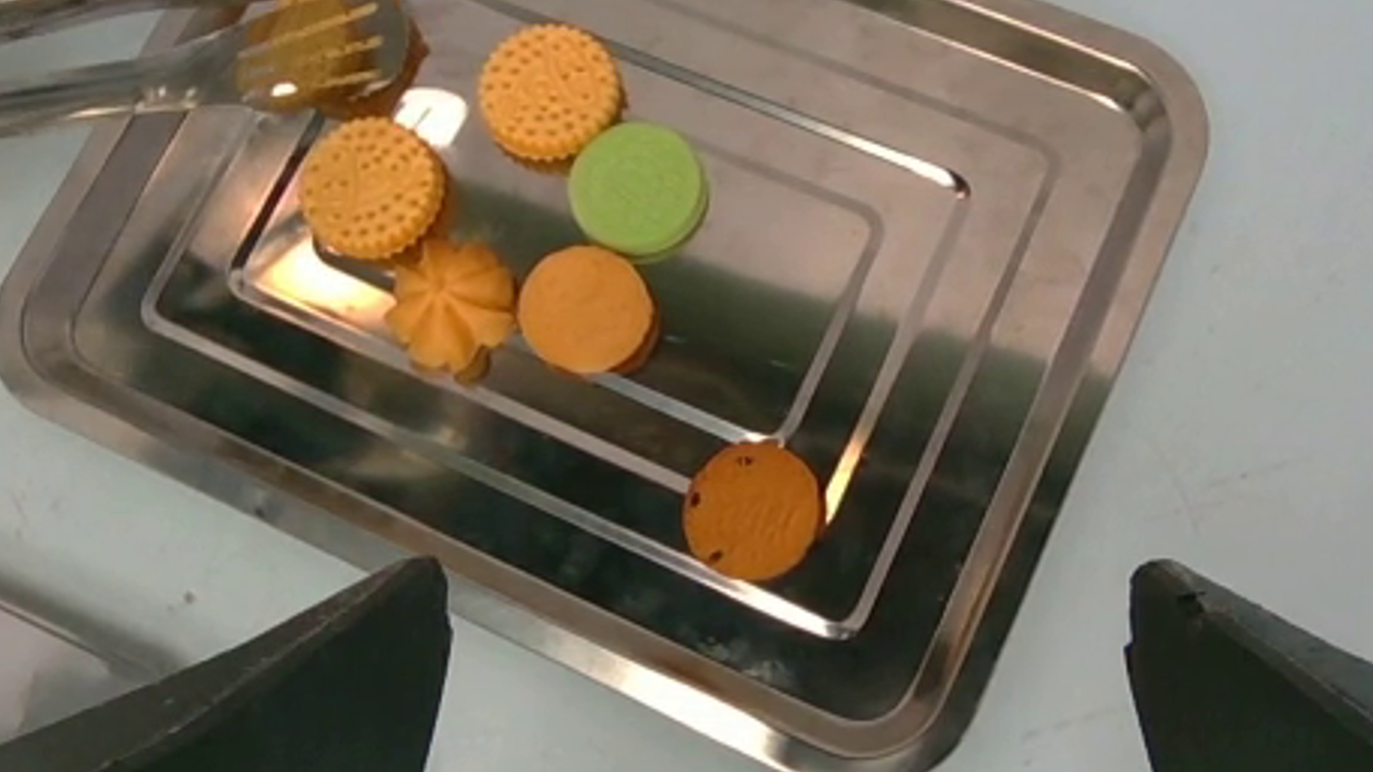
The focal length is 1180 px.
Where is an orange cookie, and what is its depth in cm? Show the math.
Pixel: (755, 503)
Edge pixels: (714, 569), (792, 452)
Apparent size = sqrt((792 - 714)**2 + (569 - 452)**2) = 141 px
Real size ~ 4.3 cm
Distance = focal length * real size / apparent size = 1180 * 4.3 / 141 = 36.0 cm
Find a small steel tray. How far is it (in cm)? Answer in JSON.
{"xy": [953, 166], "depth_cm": 38.8}
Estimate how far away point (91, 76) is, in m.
0.380
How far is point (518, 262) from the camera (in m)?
0.390
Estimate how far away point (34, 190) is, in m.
0.410
